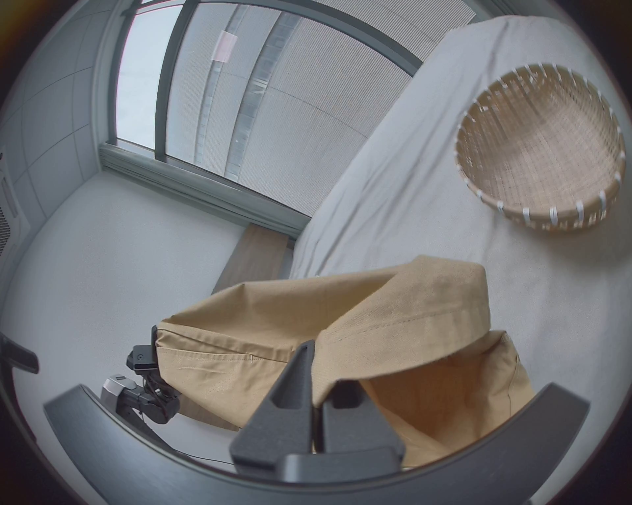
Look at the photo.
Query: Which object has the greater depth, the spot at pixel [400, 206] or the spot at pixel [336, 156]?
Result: The spot at pixel [336, 156]
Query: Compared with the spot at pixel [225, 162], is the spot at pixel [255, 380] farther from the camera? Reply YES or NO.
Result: NO
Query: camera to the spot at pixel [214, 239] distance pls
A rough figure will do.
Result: 130 cm
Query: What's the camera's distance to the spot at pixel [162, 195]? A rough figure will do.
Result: 126 cm
